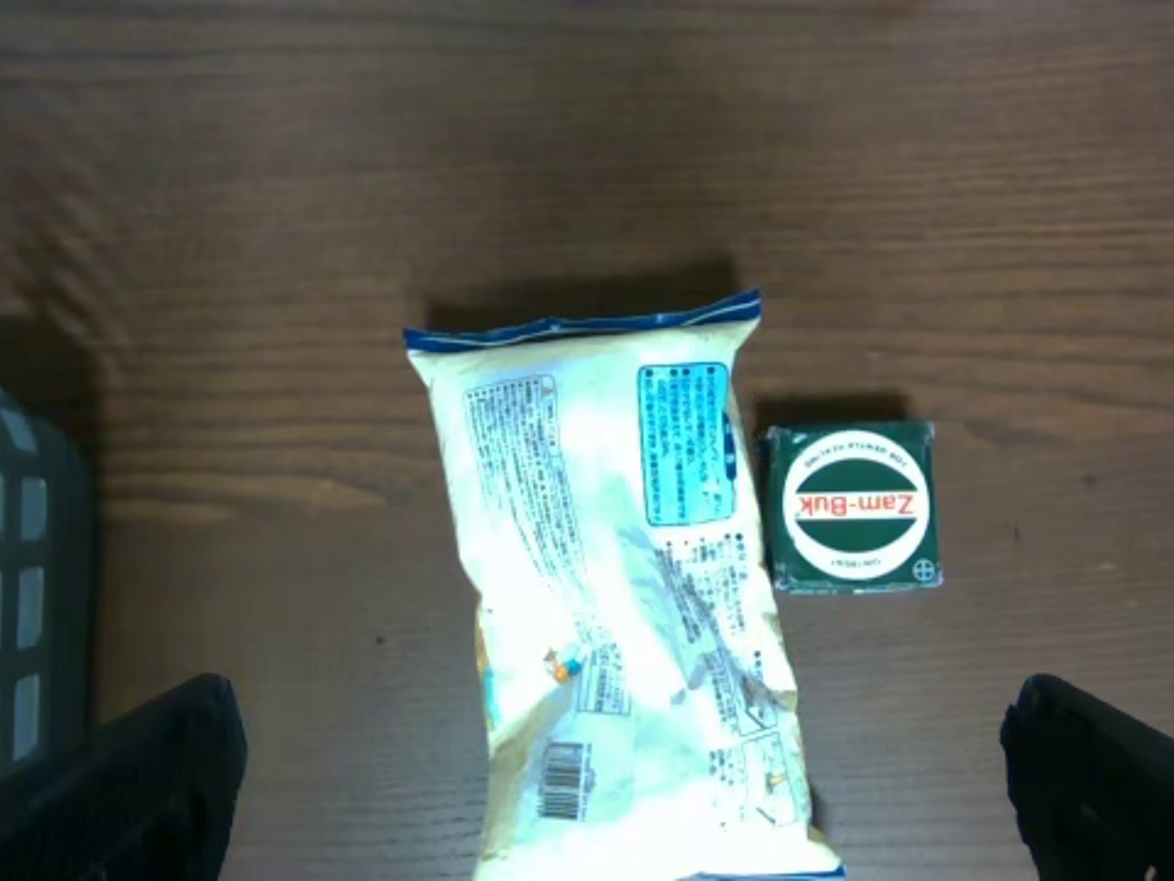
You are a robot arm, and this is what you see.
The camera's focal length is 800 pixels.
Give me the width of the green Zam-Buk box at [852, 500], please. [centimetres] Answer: 6 centimetres
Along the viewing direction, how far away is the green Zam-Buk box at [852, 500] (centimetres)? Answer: 30 centimetres
